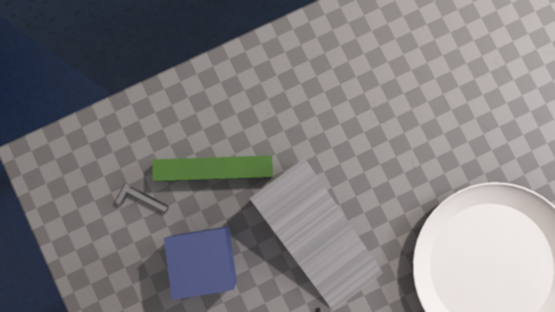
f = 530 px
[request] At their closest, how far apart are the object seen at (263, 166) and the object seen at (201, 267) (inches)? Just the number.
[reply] 1.6
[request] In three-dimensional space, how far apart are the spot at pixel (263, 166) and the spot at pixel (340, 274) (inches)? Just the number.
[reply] 4.5
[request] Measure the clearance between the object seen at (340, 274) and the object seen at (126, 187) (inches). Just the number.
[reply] 2.9
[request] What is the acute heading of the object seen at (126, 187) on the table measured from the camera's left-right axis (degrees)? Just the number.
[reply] 27
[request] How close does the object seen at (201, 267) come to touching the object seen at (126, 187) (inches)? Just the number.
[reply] 0.8
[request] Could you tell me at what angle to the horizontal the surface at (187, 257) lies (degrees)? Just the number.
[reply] 0
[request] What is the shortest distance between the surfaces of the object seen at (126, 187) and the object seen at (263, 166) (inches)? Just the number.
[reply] 0.5
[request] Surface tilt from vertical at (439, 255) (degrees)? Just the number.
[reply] 90
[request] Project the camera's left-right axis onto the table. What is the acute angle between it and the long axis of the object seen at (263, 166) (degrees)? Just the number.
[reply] 2
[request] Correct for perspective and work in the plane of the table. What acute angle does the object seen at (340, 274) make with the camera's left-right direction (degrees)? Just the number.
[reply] 54
